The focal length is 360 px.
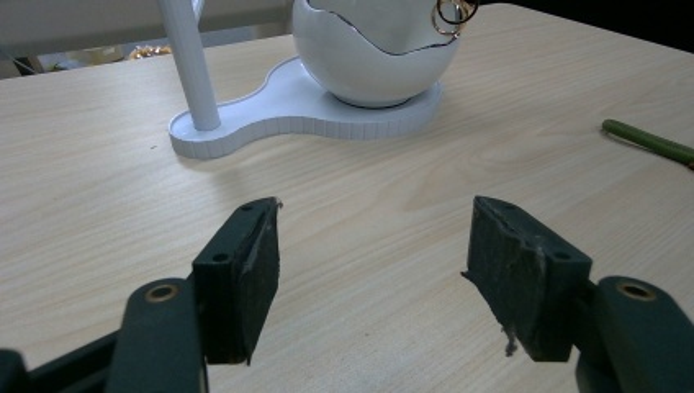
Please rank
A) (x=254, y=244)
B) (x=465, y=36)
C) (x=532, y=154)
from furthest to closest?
1. (x=465, y=36)
2. (x=532, y=154)
3. (x=254, y=244)

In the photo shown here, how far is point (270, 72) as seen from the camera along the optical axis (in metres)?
0.348

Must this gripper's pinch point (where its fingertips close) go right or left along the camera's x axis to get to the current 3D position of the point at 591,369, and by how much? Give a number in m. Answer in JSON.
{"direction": "right", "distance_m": 0.035}

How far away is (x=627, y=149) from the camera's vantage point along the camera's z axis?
11.43 inches

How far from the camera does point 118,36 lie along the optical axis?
1331mm

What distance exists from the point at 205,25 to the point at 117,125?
139.5cm

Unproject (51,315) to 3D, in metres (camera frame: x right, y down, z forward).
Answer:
(-0.140, 0.056, 0.167)

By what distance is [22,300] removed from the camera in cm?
17.2

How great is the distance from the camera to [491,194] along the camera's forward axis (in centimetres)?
24.3

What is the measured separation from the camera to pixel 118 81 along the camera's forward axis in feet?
1.193

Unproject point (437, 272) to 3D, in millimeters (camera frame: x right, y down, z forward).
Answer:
(49, 41, 192)

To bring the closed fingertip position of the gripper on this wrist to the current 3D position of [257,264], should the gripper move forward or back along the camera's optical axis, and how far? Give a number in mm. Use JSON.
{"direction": "back", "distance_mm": 31}

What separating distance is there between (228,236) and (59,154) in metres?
0.266

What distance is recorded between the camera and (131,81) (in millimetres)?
365

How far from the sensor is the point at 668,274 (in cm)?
19.6

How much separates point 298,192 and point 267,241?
14.8 cm

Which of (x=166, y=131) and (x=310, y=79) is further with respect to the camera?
(x=310, y=79)

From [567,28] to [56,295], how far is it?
68.0cm

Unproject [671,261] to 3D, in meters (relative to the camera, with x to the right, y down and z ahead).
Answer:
(0.187, 0.037, 0.202)

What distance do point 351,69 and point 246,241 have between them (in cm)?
20.5

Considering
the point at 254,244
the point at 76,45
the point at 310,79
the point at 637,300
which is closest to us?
the point at 637,300

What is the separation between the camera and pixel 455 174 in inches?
10.20

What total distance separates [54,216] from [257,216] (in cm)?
20.0

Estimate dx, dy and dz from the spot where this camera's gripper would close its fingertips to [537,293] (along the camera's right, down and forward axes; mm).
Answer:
(29, 12, -42)

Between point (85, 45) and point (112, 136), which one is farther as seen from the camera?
point (85, 45)

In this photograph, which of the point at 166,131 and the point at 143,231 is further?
the point at 166,131

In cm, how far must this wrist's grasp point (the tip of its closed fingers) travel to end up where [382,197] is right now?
12.5
